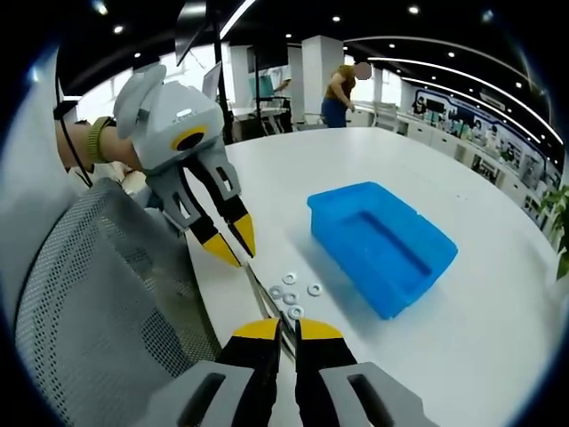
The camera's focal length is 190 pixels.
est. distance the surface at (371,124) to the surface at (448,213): 282 cm
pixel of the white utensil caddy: White utensil caddy not found
